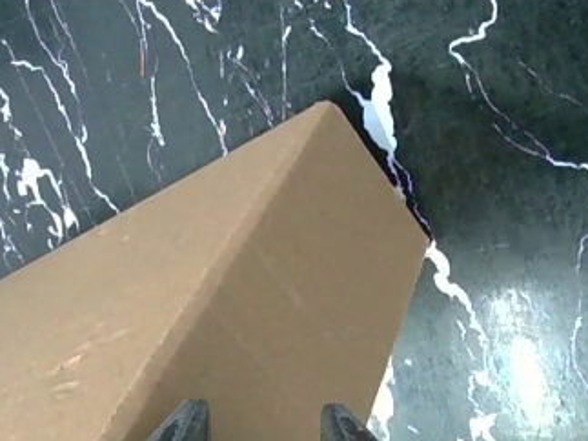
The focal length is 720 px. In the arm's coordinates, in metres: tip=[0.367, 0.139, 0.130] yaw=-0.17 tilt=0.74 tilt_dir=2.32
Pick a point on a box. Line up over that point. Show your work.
Box: pixel (248, 292)
Spot straight below the gripper: (471, 252)
Gap right in the picture: about -0.023 m
Gap up in the picture: about 0.012 m (as if seen from straight overhead; perspective puts the point's pixel below the landing spot)
Picture right, in the arm's axes = (cos(yaw), sin(yaw)) = (cos(-0.17), sin(-0.17)) = (0.986, -0.169)
Picture up, in the arm's axes = (-sin(yaw), cos(yaw)) = (0.169, 0.986)
Move = gap right * picture right + gap up * picture up = -0.023 * (0.986, -0.169) + 0.012 * (0.169, 0.986) = (-0.021, 0.016) m
Goal = tip + move = (0.367, 0.139) + (-0.021, 0.016) = (0.346, 0.155) m
Distance to move = sqrt((-0.021)^2 + 0.016^2) = 0.026 m
Lined up before the move (within 0.02 m)? 0.026 >= 0.02, so no
